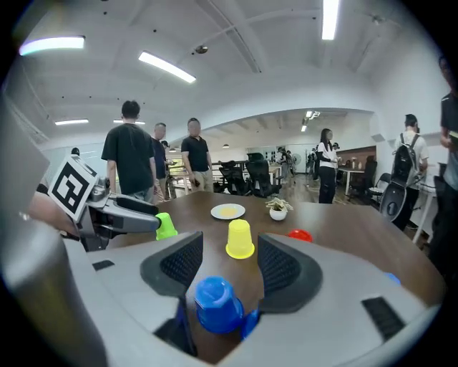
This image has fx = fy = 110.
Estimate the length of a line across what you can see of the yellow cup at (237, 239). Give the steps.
Real span ≈ 5.7 cm
Opposite edges: (227, 239), (251, 239)
Apparent span = 251 − 227 = 24 px
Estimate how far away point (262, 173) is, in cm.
182.8
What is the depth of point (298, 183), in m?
3.941
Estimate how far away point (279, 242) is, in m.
0.069
